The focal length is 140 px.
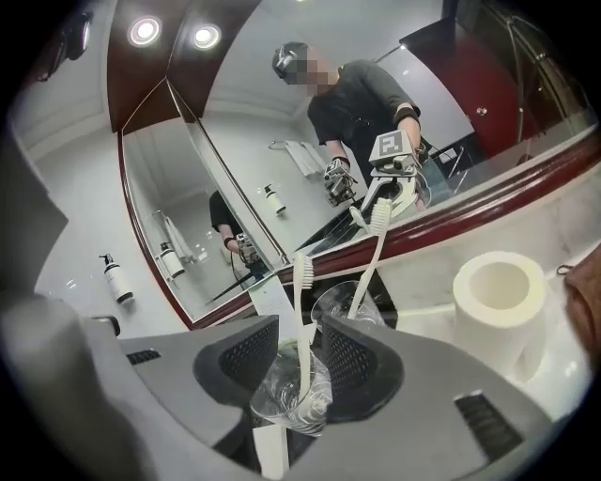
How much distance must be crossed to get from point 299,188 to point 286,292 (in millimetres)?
907

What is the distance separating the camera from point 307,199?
1033 mm

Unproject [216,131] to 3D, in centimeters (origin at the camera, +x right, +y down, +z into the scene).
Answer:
(-56.4, -73.1, 70.0)

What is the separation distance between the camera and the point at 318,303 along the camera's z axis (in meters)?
0.18

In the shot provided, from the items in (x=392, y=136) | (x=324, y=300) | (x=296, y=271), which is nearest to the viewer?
(x=296, y=271)

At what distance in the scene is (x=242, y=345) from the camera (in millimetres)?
62

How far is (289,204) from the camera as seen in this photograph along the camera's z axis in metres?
0.89

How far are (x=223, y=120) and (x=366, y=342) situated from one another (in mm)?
1332

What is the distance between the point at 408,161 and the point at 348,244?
0.20 m

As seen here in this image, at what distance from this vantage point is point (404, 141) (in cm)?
20.0

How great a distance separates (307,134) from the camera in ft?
4.64

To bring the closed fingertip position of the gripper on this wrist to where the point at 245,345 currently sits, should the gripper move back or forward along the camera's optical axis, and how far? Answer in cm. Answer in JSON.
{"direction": "back", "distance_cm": 4.2}

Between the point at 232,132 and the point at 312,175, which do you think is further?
the point at 312,175

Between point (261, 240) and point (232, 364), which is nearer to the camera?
point (232, 364)

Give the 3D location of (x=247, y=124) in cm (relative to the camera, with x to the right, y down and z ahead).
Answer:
(-44.6, -96.6, 90.5)

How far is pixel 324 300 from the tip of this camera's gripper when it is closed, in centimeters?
9.1

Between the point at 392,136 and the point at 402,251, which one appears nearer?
the point at 402,251

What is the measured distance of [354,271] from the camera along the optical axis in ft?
0.61

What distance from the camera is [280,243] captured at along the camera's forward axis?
74.6 centimetres

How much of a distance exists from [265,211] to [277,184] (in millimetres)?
256

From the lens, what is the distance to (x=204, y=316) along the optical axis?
362 millimetres

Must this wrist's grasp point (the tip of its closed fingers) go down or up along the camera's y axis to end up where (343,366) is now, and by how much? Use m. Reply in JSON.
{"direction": "down", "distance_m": 0.024}

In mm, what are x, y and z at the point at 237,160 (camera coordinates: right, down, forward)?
(-395, -503, 739)

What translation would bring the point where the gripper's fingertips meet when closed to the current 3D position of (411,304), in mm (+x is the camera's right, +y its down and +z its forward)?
(161, 34, 53)

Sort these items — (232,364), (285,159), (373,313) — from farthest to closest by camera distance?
(285,159) → (373,313) → (232,364)

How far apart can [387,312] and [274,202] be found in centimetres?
71.3

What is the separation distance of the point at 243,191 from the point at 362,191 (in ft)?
4.11
